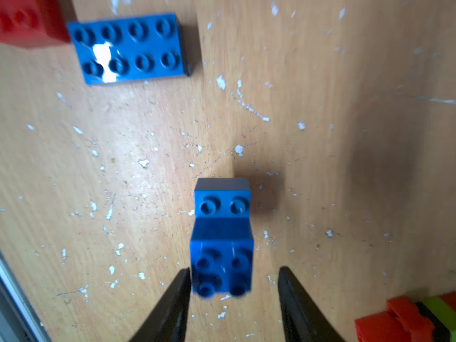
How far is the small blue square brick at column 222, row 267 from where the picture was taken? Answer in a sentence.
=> In camera coordinates, the small blue square brick has a depth of 4 inches.
